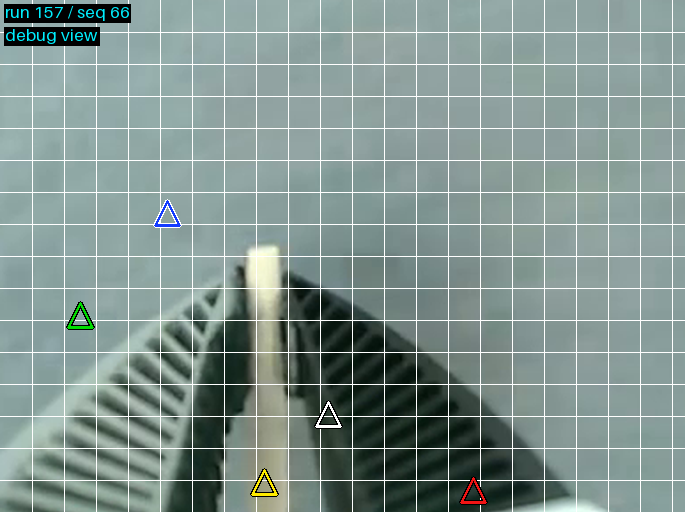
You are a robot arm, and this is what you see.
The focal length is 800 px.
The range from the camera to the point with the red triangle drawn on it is eight centimetres.
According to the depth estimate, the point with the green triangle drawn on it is twenty-one centimetres from the camera.
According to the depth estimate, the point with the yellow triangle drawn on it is twelve centimetres from the camera.
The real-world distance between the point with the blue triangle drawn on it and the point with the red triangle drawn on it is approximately fifteen centimetres.
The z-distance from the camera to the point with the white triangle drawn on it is nine centimetres.
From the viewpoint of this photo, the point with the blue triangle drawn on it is twenty-two centimetres away.
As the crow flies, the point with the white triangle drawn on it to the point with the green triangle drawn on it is thirteen centimetres.
